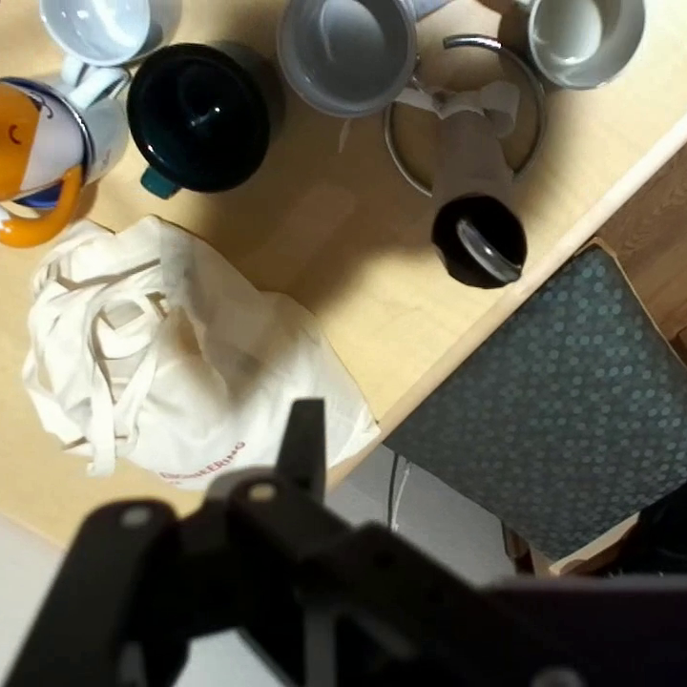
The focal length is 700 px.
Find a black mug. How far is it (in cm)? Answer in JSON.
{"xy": [197, 118], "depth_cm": 53.5}
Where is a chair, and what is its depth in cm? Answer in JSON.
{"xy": [566, 411], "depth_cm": 103.4}
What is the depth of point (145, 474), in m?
0.760
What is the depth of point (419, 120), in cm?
56.5
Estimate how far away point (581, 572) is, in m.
1.279
